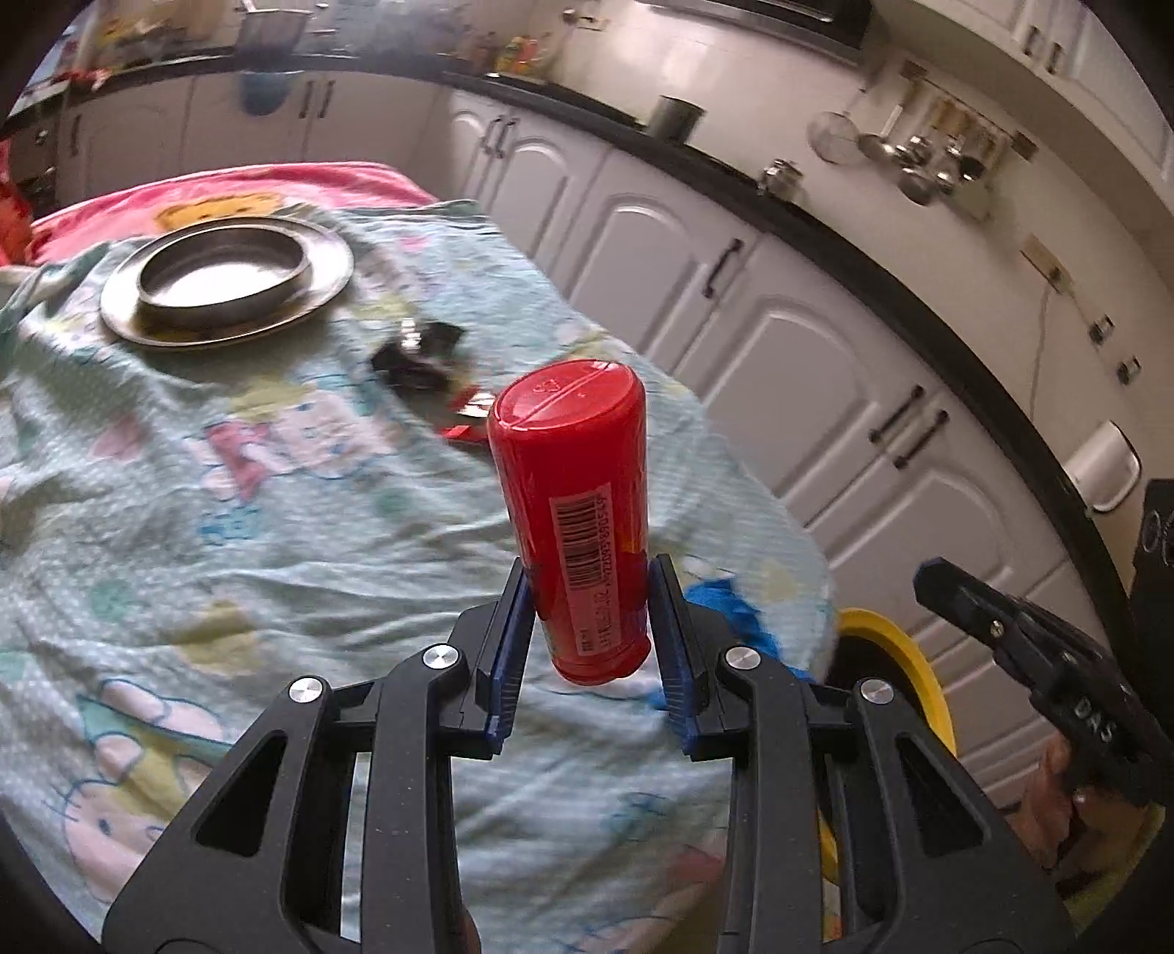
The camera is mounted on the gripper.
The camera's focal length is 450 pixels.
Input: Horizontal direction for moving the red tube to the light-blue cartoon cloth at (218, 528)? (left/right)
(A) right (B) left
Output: B
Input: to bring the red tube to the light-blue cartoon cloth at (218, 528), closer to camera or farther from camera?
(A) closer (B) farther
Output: B
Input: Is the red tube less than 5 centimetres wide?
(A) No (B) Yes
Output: B
